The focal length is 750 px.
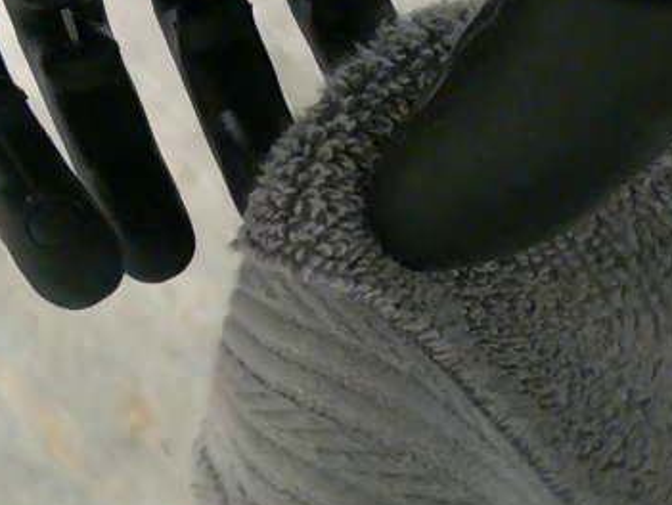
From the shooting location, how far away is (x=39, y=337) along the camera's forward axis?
1.852 ft

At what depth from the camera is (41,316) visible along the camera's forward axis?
0.569 meters

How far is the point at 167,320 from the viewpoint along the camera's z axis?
57.9 centimetres

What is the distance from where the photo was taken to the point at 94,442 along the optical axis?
54.8cm

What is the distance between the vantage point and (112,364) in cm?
56.5

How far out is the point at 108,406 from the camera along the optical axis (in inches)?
21.89

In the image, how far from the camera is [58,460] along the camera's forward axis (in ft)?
1.776

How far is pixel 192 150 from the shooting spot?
2.044ft
